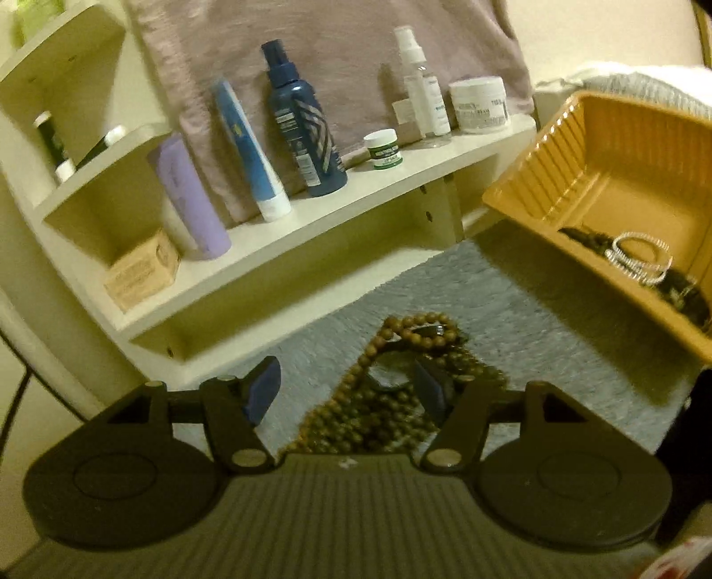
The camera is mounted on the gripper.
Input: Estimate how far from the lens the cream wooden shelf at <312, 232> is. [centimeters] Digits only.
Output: 26.5
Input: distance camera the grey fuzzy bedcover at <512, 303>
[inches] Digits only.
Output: 9.7
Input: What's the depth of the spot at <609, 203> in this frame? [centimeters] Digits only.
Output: 25.3
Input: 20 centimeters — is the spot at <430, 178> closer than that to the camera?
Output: no
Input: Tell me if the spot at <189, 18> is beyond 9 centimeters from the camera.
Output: yes
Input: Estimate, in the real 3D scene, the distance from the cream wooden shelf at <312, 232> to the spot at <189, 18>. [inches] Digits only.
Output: 9.3
